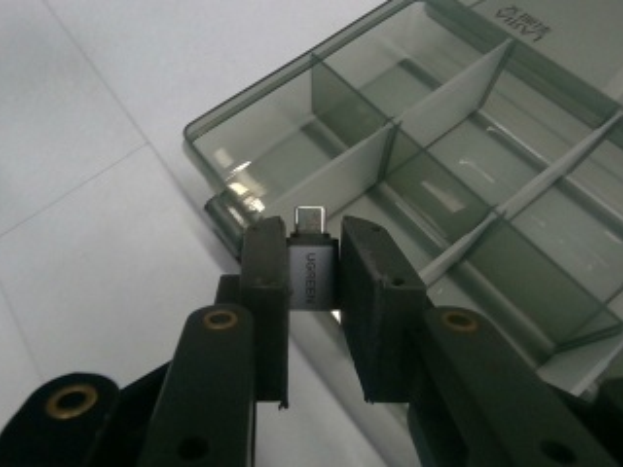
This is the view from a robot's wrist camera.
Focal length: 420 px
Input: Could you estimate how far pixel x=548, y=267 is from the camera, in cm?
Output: Maybe 13.8 cm.
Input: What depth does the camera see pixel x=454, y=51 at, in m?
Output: Its depth is about 0.226 m.
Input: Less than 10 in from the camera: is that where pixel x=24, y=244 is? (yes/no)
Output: Yes.
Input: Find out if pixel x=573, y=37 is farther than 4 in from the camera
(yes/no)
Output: Yes.
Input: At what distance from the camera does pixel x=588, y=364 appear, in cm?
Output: It's roughly 12.8 cm from the lens.
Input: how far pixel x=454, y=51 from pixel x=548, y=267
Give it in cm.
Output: 13.7 cm or so.
